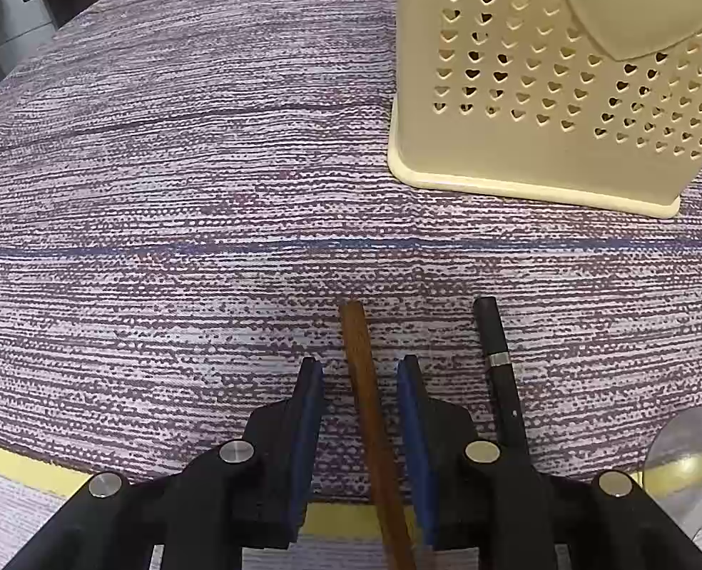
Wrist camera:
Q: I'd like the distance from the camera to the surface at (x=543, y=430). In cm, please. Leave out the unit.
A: 11.9
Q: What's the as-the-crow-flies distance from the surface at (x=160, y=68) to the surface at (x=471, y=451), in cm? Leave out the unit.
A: 24.7
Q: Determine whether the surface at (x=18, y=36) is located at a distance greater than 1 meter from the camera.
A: No.
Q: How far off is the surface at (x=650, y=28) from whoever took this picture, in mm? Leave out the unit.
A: 83
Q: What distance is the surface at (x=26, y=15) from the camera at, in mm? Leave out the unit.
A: 521
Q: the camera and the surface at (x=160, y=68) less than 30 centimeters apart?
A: Yes.
